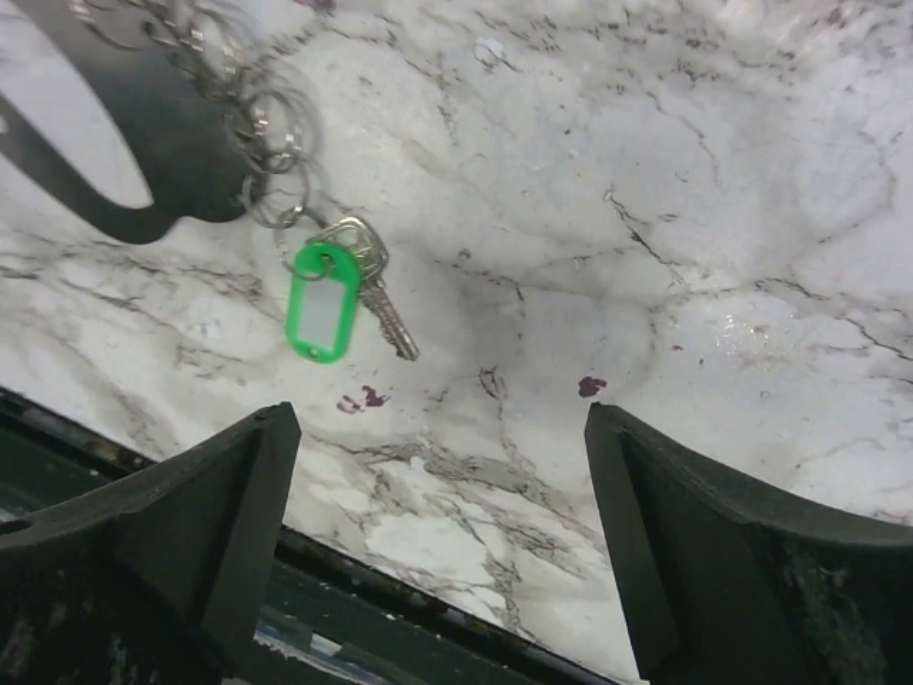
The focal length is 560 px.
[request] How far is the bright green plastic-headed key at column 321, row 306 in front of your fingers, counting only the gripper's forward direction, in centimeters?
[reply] Around 5.3 cm.
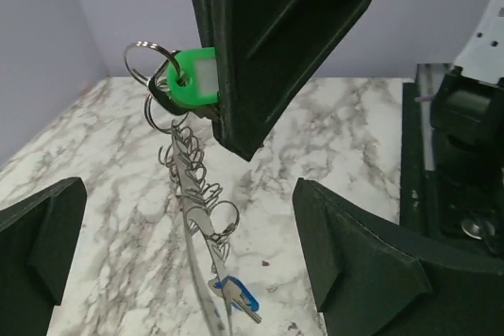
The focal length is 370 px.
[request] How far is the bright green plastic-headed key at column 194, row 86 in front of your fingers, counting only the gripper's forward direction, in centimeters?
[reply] Around 2.8 cm.
